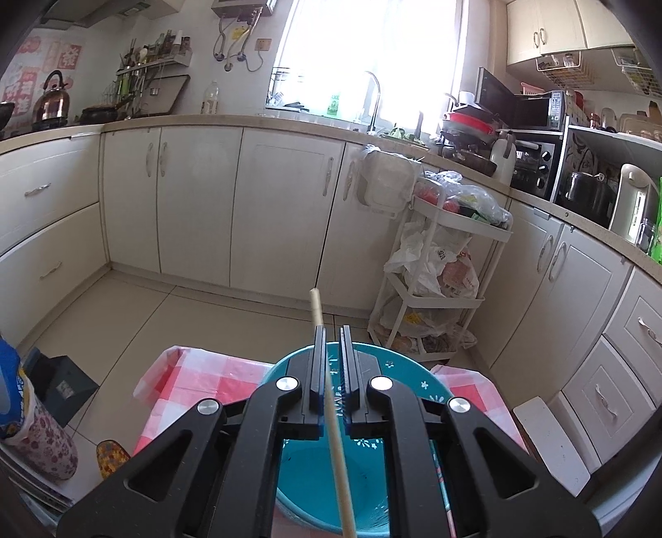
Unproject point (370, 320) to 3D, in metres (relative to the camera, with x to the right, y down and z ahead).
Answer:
(0.168, 0.206, 1.005)

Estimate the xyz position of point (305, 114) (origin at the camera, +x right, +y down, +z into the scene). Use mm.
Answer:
(-128, -866, 1234)

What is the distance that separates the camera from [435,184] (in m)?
0.668

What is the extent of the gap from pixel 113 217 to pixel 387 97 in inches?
64.57

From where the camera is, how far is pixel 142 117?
0.982 metres

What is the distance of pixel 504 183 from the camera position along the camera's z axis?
0.872 m

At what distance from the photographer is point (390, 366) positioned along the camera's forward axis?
174 mm

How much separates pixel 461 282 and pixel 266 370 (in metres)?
0.828

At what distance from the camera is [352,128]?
1.252m

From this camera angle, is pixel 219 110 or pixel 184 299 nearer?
pixel 184 299

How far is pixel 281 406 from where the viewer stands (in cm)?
6.7

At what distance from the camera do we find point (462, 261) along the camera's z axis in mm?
886

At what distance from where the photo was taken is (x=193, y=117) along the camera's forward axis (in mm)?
740

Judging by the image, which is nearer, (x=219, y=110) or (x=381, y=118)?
(x=219, y=110)

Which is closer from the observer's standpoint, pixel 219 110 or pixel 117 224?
pixel 117 224

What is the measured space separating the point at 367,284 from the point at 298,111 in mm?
1017

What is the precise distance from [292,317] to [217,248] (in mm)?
444

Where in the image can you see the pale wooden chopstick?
[331, 397]

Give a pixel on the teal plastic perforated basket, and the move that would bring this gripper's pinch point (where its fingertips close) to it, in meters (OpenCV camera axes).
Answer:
[418, 378], offset (0.065, 0.044, 0.033)
